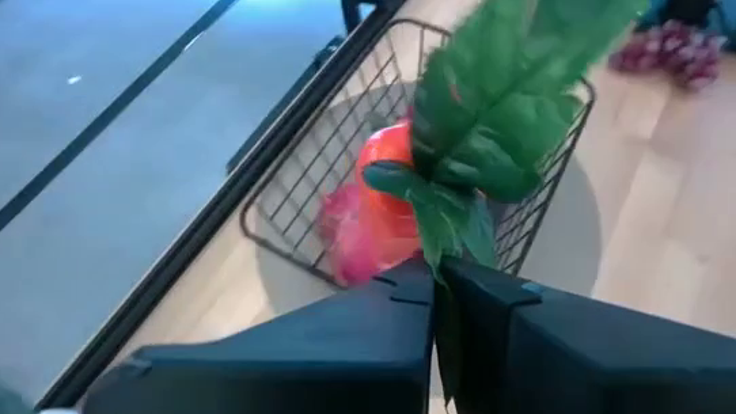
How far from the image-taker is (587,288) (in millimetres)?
431

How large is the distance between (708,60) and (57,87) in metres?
2.095

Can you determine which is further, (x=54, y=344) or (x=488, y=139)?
(x=54, y=344)

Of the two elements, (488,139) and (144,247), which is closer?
(488,139)

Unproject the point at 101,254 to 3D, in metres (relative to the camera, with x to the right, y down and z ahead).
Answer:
(-0.835, 0.149, 1.426)

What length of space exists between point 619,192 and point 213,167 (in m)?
1.317

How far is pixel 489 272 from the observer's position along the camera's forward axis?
0.089m

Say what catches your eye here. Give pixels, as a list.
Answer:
- leaves (513, 76)

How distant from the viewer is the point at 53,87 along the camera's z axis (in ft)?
5.862

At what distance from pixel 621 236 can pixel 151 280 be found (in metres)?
0.497

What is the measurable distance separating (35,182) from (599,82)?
5.862 feet

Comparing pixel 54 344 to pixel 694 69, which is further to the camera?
pixel 54 344

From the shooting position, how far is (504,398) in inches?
2.40

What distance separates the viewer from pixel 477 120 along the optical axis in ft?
0.375

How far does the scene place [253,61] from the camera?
67.81 inches

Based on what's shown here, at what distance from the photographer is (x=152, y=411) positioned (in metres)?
0.037

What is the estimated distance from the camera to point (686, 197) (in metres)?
0.463

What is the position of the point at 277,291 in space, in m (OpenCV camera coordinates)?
(-0.093, 0.088, 0.466)
